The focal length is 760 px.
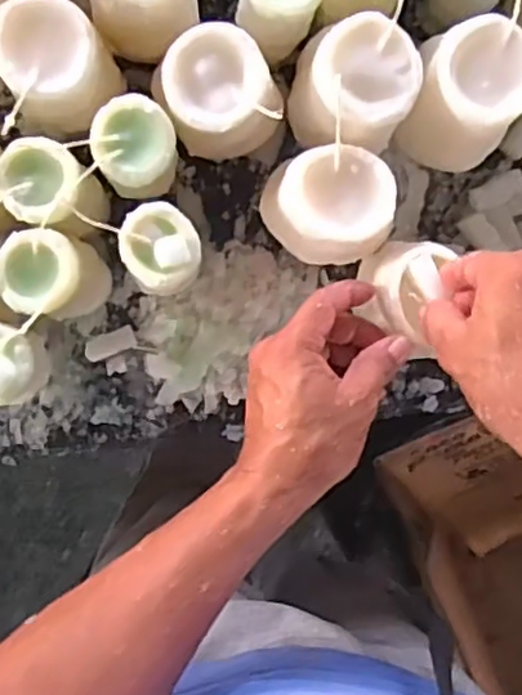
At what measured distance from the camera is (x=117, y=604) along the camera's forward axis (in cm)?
36.8

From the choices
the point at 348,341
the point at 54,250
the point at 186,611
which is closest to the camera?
the point at 186,611

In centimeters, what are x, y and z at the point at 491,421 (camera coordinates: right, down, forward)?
(11.6, 3.8, 39.4)

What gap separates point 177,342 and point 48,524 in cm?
79.9

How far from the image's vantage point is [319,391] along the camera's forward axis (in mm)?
434

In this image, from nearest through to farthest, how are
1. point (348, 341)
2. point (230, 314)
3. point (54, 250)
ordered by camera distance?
point (54, 250) → point (348, 341) → point (230, 314)

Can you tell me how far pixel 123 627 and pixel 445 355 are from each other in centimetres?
21.9

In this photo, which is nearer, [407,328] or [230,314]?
[407,328]

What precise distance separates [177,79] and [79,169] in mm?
79

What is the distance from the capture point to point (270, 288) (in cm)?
55.6

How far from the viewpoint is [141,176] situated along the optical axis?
456 millimetres

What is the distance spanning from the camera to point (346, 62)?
1.495 feet

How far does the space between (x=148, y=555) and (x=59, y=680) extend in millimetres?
79

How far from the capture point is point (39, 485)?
4.004ft

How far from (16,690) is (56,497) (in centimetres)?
94.0

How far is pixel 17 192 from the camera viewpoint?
1.477ft

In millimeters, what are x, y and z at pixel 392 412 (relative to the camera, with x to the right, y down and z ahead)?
(99, 50, 591)

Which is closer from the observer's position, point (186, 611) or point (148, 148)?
point (186, 611)

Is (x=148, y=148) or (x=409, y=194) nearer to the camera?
(x=148, y=148)

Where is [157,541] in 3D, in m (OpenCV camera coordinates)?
(-0.055, 0.103, 0.401)

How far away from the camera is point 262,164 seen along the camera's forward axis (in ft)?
1.846

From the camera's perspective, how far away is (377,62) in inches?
18.06

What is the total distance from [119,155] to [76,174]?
2.8 centimetres
